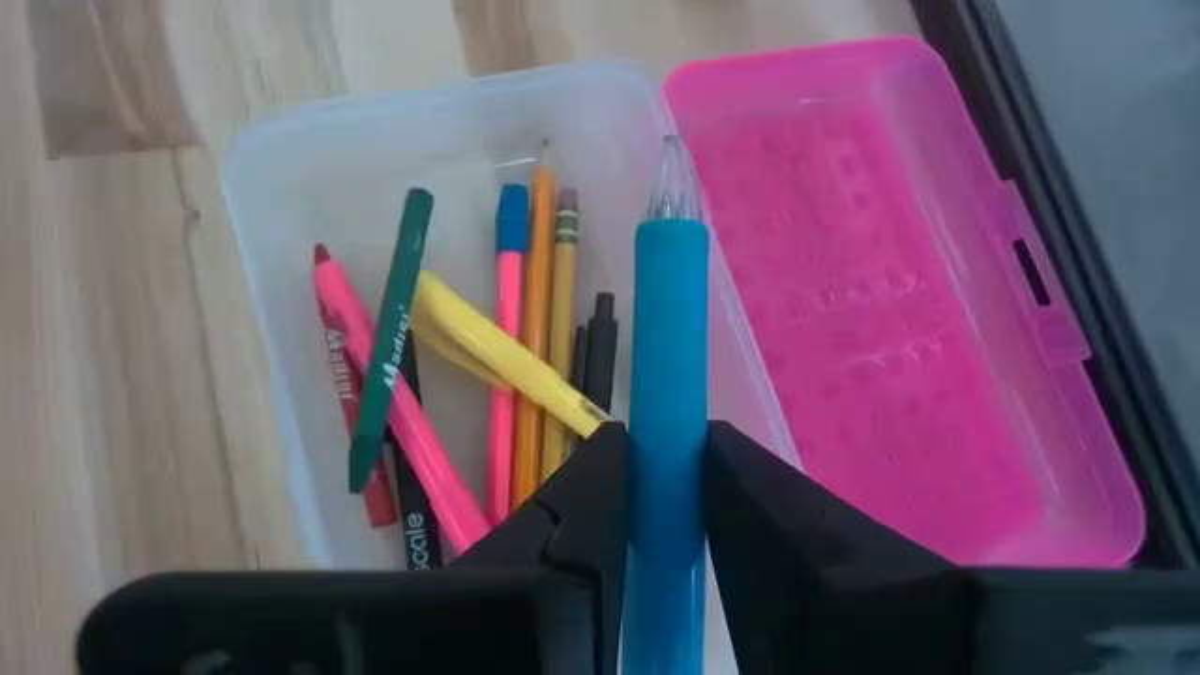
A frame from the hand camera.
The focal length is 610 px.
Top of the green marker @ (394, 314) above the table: 1.1 inches.
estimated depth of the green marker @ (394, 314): 6.8 inches.
